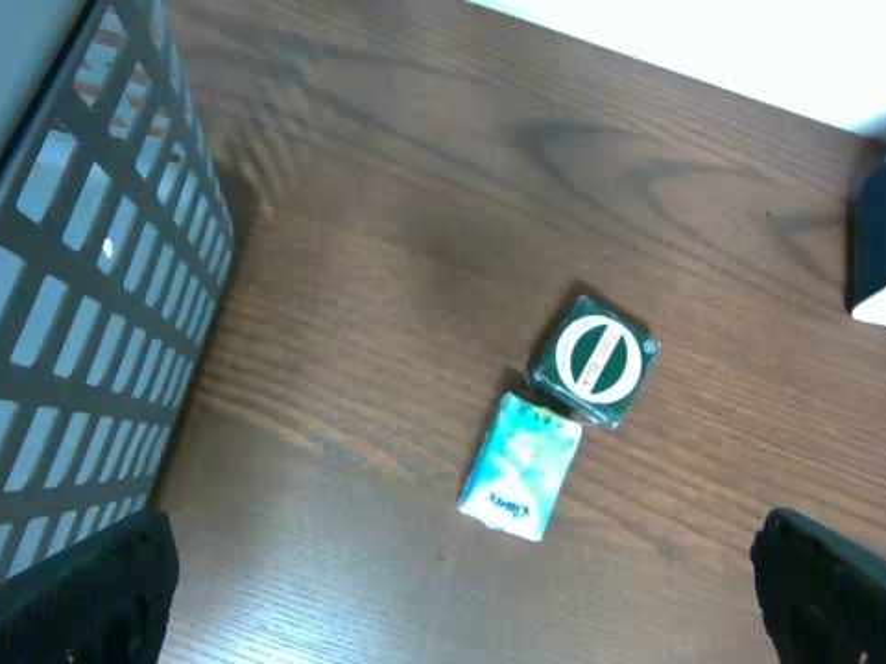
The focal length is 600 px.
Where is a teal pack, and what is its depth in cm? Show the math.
Position in the image: (532, 439)
Opposite edges: (496, 528), (546, 409)
Span in pixels = sqrt((546 - 496)**2 + (528 - 409)**2) = 129 px
Actual span ~ 7.6 cm
Distance from the camera = focal length * actual span / span in pixels = 600 * 7.6 / 129 = 35.3 cm
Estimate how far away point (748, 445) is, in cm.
40.3
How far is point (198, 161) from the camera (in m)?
0.27
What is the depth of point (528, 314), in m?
0.41
